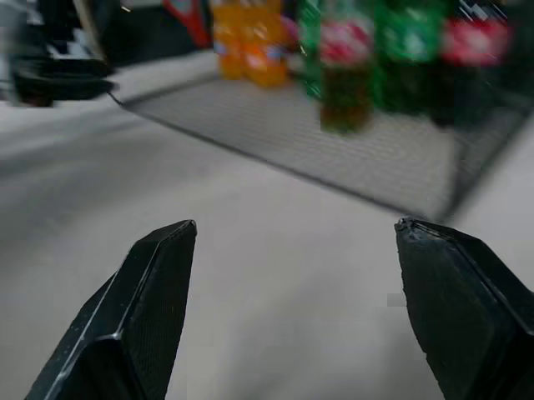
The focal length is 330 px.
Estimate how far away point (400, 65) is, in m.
0.343
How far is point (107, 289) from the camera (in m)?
0.064
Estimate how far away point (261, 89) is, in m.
0.514
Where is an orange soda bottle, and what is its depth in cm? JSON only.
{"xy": [265, 32], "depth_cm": 47.0}
